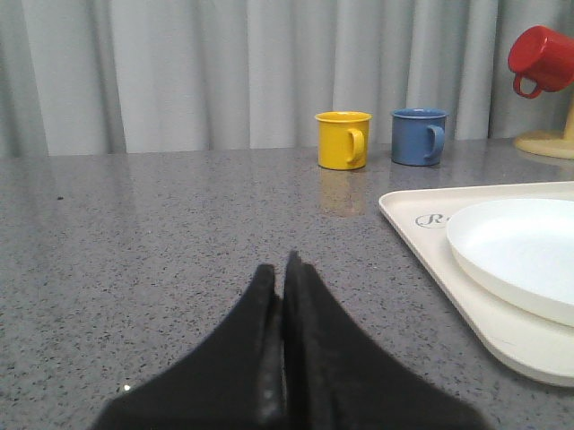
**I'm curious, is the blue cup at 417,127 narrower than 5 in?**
yes

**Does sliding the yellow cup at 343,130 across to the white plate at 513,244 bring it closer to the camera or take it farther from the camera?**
closer

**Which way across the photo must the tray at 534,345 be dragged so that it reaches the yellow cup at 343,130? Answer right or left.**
left

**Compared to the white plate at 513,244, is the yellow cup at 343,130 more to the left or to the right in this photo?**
left

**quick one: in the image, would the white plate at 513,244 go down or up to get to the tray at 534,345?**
down

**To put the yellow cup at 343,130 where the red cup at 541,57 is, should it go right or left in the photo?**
right

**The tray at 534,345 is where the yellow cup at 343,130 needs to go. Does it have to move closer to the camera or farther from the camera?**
closer

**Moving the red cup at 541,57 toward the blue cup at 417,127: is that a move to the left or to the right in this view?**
left

